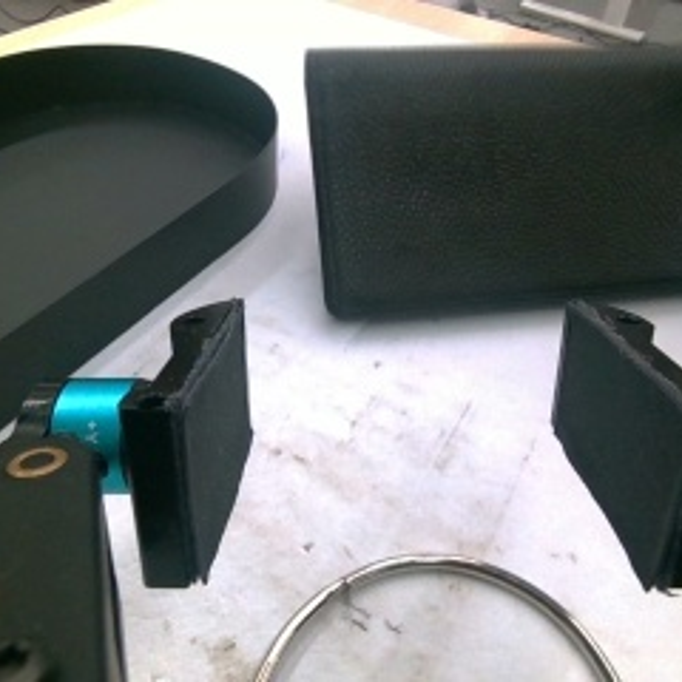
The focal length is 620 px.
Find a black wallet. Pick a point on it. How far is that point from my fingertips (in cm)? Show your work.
Where the fingertips would meet: pixel (402, 381), depth ≈ 11.4 cm
Black wallet: pixel (538, 174), depth ≈ 22.4 cm
Ahead = object depth - fingertip depth = 22.4 - 11.4 = 11.0 cm
Right of the fingertips ≈ 5.9 cm
Down from the fingertips ≈ -6.8 cm
Total distance = √(ahead² + right² + down²) = √(11.0² + 5.9² + (-6.8)²) = 14.2 cm
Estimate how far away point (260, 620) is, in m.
0.15
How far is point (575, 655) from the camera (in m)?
0.15
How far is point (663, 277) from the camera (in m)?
0.23
